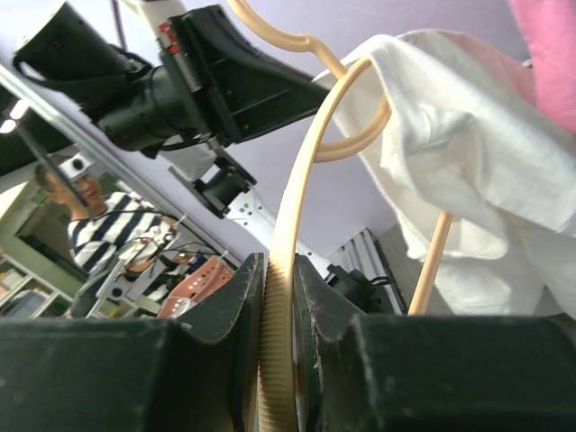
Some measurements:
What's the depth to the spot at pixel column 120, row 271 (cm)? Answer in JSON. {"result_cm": 65.6}
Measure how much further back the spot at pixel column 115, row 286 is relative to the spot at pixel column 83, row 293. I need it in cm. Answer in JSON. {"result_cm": 18.8}
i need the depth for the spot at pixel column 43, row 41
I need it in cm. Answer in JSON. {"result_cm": 24.9}
